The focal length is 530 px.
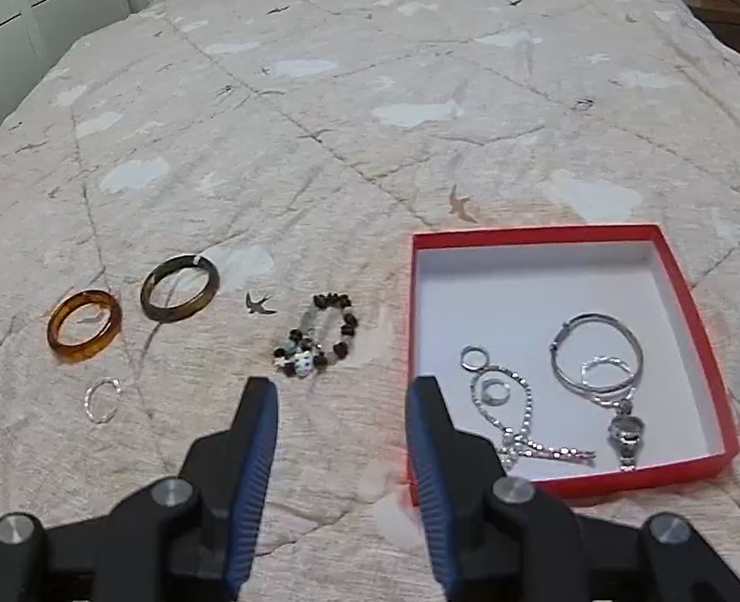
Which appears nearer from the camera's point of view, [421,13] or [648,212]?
[648,212]

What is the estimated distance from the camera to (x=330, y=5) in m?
1.05

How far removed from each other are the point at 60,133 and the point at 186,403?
69.8cm

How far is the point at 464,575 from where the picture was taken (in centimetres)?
6.9

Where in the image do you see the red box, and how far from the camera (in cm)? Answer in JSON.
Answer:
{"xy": [708, 363], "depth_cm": 30.4}

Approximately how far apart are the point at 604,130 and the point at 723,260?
0.24 m

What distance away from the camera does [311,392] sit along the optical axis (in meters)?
0.36

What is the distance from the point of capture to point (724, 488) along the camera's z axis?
0.853 ft

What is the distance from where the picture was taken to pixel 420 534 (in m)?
0.28

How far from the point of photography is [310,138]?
62.5 cm

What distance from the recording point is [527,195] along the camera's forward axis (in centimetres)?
48.0

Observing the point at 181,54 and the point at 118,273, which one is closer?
the point at 118,273

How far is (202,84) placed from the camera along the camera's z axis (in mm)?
815

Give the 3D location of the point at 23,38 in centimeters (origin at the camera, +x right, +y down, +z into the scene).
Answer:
(-105.3, -78.1, 121.7)

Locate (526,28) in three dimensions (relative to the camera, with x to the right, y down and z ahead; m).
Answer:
(0.291, -0.487, 0.843)

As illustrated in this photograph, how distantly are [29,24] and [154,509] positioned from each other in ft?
5.83

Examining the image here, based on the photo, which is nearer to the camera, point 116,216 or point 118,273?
point 118,273

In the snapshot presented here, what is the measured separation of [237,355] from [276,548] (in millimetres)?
156
